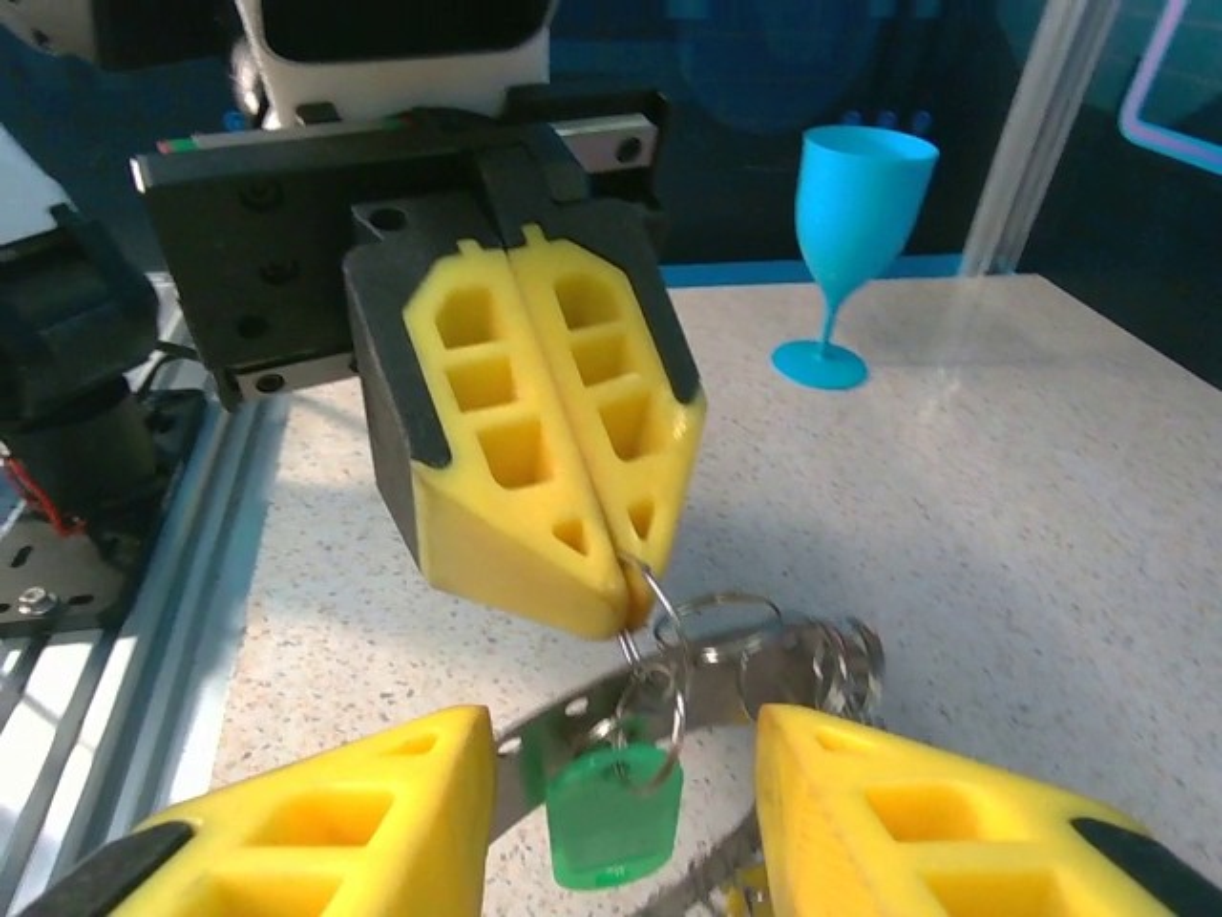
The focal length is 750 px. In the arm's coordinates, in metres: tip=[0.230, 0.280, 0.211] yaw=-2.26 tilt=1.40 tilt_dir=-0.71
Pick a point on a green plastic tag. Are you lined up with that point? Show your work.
Green plastic tag: pixel (613, 831)
Spot straight below the gripper: (604, 898)
Error right in the picture ~ 0.001 m
Error up in the picture ~ 0.006 m
Picture right, in the arm's axes = (cos(yaw), sin(yaw)) = (cos(-2.26), sin(-2.26)) = (-0.636, -0.772)
Picture up, in the arm's axes = (-sin(yaw), cos(yaw)) = (0.772, -0.636)
Move = error right * picture right + error up * picture up = 0.001 * (-0.636, -0.772) + 0.006 * (0.772, -0.636) = (0.004, -0.005) m
Target = tip + move = (0.230, 0.280) + (0.004, -0.005) = (0.234, 0.275) m
Distance to move = sqrt(0.004**2 + (-0.005)**2) = 0.006 m
Lined up (within 0.02 m)? 0.006 < 0.02, so yes
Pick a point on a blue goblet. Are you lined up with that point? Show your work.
Blue goblet: pixel (863, 176)
Spot straight below the gripper: (604, 898)
Error right in the picture ~ 0.156 m
Error up in the picture ~ 0.420 m
Picture right, in the arm's axes = (cos(yaw), sin(yaw)) = (cos(-2.26), sin(-2.26)) = (-0.636, -0.772)
Picture up, in the arm's axes = (-sin(yaw), cos(yaw)) = (0.772, -0.636)
Move = error right * picture right + error up * picture up = 0.156 * (-0.636, -0.772) + 0.420 * (0.772, -0.636) = (0.225, -0.388) m
Target = tip + move = (0.230, 0.280) + (0.225, -0.388) = (0.455, -0.108) m
Distance to move = sqrt(0.225**2 + (-0.388)**2) = 0.449 m
Lined up (within 0.02 m)? 0.449 >= 0.02, so no
